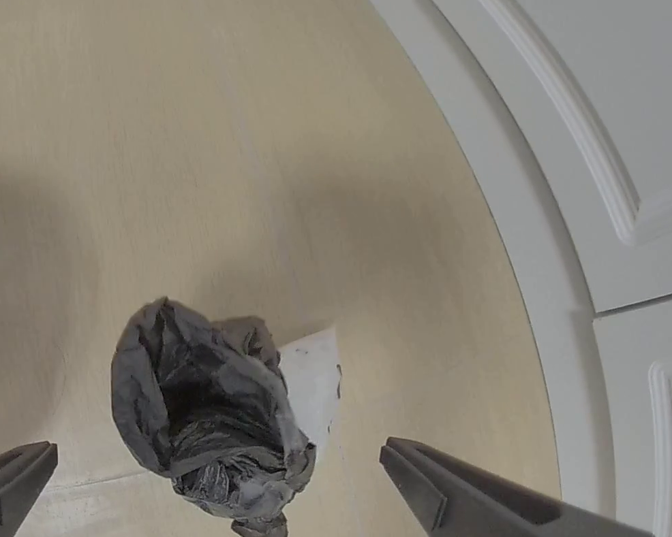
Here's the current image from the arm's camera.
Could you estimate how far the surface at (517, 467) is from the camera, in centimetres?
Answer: 34.8 centimetres
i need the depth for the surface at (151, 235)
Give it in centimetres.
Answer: 24.8 centimetres
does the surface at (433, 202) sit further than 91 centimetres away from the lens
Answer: no
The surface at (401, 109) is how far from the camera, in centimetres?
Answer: 41.1 centimetres
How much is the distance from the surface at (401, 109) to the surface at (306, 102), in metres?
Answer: 0.123 metres
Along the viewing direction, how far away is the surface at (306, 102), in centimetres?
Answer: 35.4 centimetres
